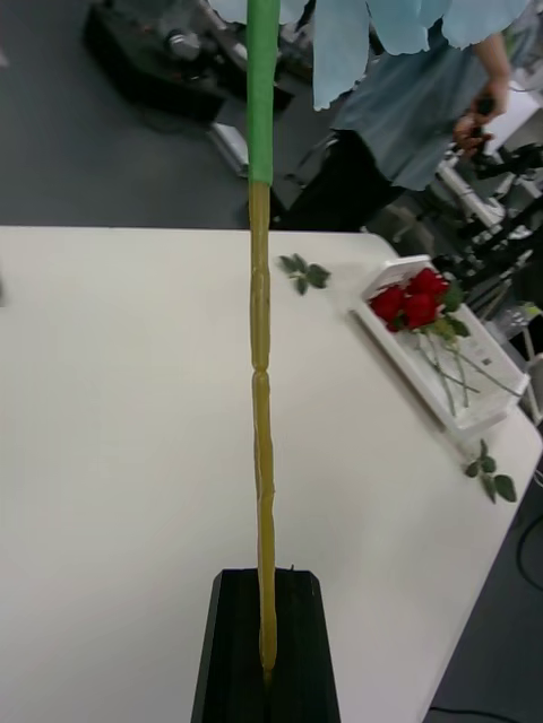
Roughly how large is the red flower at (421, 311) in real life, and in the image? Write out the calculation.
Physical span ≈ 6.8 cm
Edge pixels: (416, 293), (425, 325)
Span in pixels = √((425 − 416)² + (325 − 293)²) = 33 px
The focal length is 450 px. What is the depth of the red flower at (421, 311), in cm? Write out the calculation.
Distance from the camera = focal length × physical span / span in pixels = 450 × 6.8 / 33 = 92.7 cm
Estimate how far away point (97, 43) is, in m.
2.48
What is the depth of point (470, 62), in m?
1.28
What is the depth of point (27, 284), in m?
0.51
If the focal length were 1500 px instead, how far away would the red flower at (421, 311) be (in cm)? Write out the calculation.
Distance from the camera = focal length × physical span / span in pixels = 1500 × 6.8 / 33 = 309.1 cm
